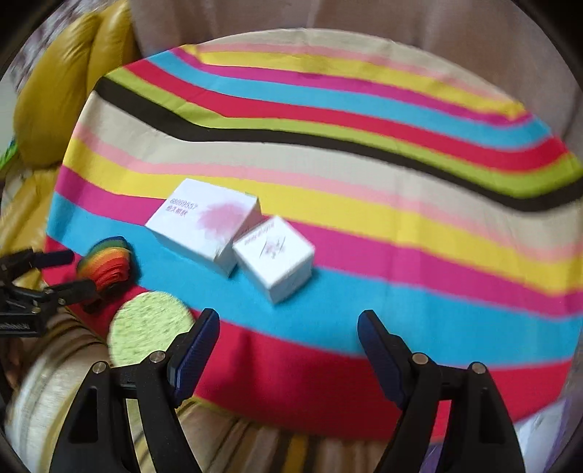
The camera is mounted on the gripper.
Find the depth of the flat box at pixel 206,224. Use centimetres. 16.8 centimetres.
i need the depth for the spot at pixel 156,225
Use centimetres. 17.2 centimetres.
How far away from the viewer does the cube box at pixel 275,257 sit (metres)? 0.144 metres.
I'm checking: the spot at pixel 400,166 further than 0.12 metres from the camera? Yes.
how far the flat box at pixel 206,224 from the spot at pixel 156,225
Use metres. 0.051 metres.
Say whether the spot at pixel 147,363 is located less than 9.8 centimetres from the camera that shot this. Yes.
